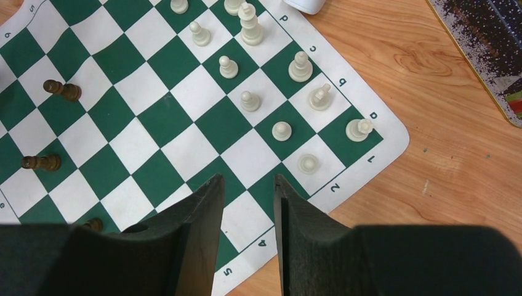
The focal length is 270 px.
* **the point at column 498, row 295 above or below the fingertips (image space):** below
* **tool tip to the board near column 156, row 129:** 12.4 centimeters
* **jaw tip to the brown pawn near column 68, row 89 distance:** 19.7 centimeters
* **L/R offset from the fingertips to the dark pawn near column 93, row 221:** 14.0 centimeters to the left
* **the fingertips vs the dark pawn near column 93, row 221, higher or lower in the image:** higher
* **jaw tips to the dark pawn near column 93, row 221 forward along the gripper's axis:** 1.7 centimeters
